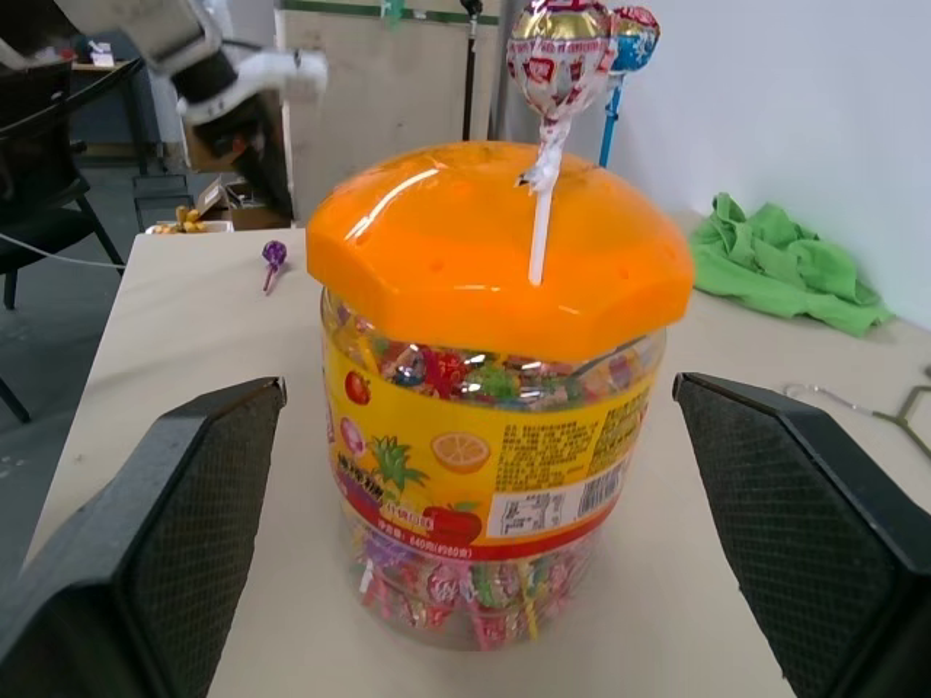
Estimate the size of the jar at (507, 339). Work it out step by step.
True span ≈ 22.2 cm
Edge pixels: (486, 144), (539, 632)
Apparent span = √((539 - 486)² + (632 - 144)²) = 491 px
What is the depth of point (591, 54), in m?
0.131
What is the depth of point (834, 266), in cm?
65.9
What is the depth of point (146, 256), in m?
0.615
